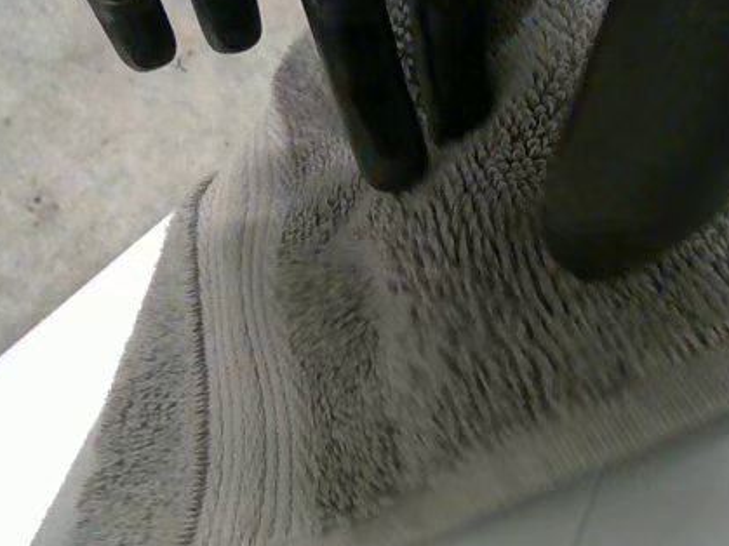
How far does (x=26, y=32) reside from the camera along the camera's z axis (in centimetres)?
60.2

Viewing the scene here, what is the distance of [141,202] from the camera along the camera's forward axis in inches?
25.63

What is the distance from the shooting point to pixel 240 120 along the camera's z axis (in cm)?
73.7

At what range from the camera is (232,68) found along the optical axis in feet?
2.420

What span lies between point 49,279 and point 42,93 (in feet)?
0.525

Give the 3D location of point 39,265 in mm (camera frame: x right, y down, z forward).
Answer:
(-264, -7, 586)

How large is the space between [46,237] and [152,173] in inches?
4.51

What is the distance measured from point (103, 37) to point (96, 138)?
0.099 meters

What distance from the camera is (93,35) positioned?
0.640 meters

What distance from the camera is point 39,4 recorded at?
0.612 meters

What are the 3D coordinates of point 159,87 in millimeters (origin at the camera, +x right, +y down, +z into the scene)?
(-198, -180, 678)

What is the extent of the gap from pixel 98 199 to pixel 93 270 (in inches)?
2.51

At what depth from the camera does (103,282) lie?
56.0cm

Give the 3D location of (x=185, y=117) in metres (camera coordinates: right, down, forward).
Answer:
(-0.176, -0.155, 0.692)

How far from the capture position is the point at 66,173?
2.000 ft

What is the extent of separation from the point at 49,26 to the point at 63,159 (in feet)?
0.387

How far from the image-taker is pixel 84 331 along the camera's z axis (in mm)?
443
